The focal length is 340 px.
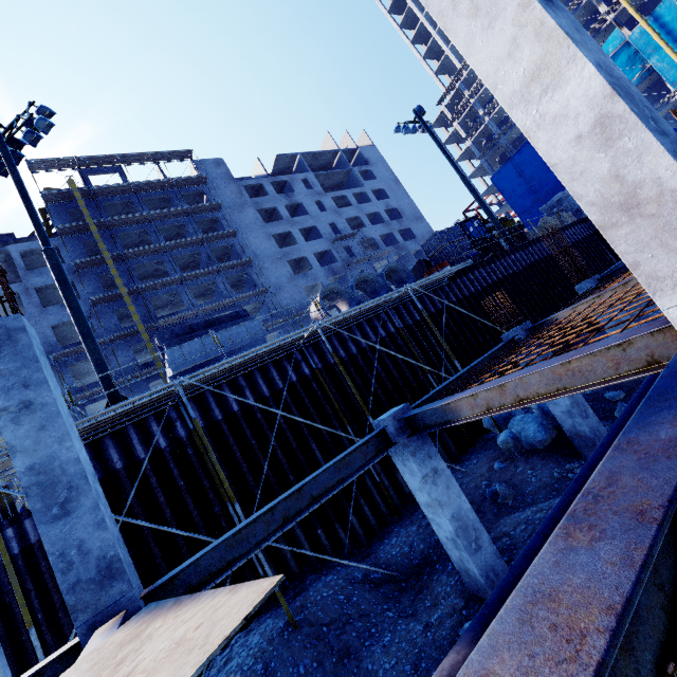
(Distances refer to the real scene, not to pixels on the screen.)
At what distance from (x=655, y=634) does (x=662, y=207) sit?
2795mm

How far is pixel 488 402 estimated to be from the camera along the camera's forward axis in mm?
4812

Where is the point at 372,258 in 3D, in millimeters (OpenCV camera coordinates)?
(4872, -11318, 47969)

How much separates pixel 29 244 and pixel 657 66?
6661cm

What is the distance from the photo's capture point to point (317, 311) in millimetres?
13211

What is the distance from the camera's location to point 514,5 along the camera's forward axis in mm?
2781

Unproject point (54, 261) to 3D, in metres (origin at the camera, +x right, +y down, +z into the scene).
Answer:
(-8.40, -2.27, 10.01)

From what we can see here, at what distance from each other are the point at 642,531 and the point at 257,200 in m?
48.1

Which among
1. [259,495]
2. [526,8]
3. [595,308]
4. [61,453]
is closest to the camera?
[526,8]

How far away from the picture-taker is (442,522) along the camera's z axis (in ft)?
20.4

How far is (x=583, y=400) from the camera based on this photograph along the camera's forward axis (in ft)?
29.2

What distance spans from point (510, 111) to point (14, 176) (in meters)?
14.2

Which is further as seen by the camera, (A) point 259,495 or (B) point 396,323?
(B) point 396,323

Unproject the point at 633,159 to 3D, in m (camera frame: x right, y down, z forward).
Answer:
(2.23, -1.36, 2.56)

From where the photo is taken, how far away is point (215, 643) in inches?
74.5

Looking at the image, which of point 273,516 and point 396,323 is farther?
point 396,323

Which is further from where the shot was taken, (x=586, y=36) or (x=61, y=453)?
(x=61, y=453)

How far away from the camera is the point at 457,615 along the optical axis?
6.14m

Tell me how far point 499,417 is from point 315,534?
6.88 meters

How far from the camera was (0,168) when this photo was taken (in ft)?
38.4

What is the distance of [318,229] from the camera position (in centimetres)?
4616

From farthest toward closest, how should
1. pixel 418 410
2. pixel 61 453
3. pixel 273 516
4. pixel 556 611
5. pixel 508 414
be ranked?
pixel 508 414
pixel 418 410
pixel 273 516
pixel 61 453
pixel 556 611

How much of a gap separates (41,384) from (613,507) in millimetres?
5992
